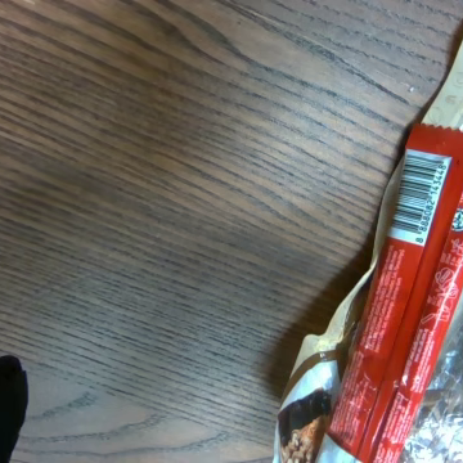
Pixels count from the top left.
Input: What is the red bar wrapper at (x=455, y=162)'s position relative to the fingertips, in the tool frame in cm?
Output: 7.5 right, 3.1 up, 6.9 forward
Input: to point at the barcode how must the gripper move in left right and up down
Report lengths in cm.
Output: 6.6 right, 2.8 up
Input: Would a 5 centimeters advance of the TCP along its approach vector fall short of the barcode?
Output: yes
